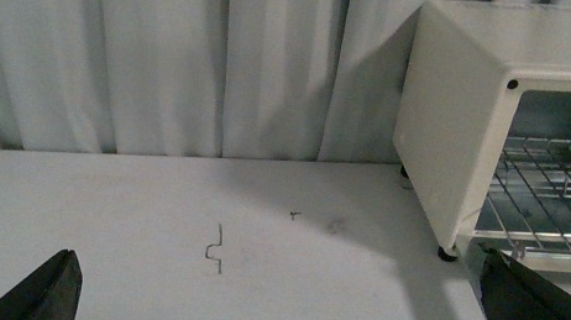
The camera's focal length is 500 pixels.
How far is the oven at <486, 131> in front of your fingers, counting only the gripper's forward direction? about 24.4 cm
How far left or right should I steer the arm to line up with the oven at <486, 131>? 18.5 cm right
